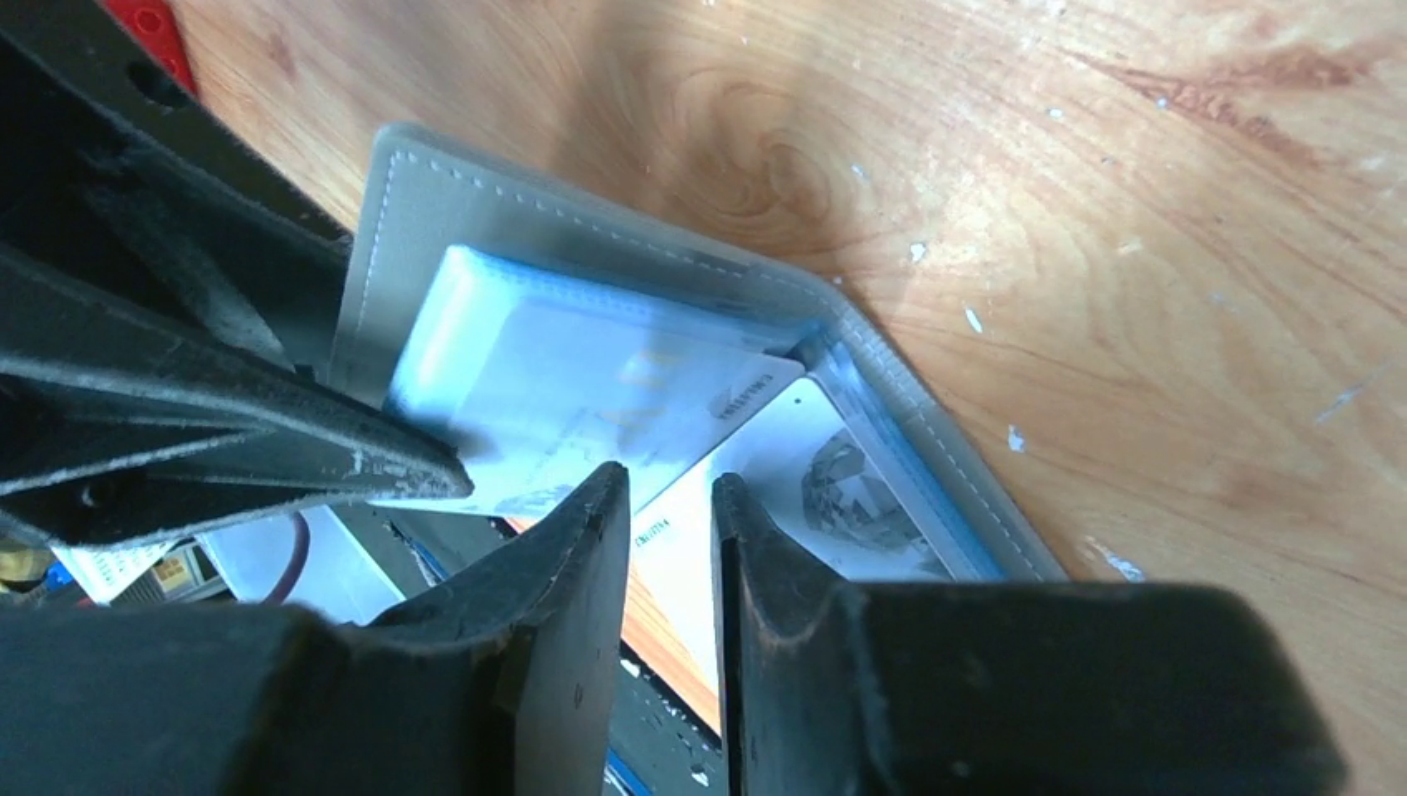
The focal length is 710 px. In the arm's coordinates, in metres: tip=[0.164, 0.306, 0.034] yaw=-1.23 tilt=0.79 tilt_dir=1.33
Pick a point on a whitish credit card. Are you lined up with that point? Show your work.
Whitish credit card: at (803, 465)
Where the gripper would land, going straight down: (690, 465)
Gap right in the image ≈ 0.024 m
Gap up in the image ≈ 0.007 m
Image right, in the arm's axes = (cos(yaw), sin(yaw)) = (cos(-1.23), sin(-1.23)) = (0.334, -0.942)
Image up, in the arm's axes = (-sin(yaw), cos(yaw)) = (0.942, 0.334)
Move = gap right × image right + gap up × image up = 0.024 × (0.334, -0.942) + 0.007 × (0.942, 0.334) = (0.015, -0.020) m
Goal = tip + move = (0.164, 0.306) + (0.015, -0.020) = (0.179, 0.286) m
Length of the move = √(0.015² + (-0.020)²) = 0.025 m
Lined up (within 0.02 m)? 0.025 ≥ 0.02, so no
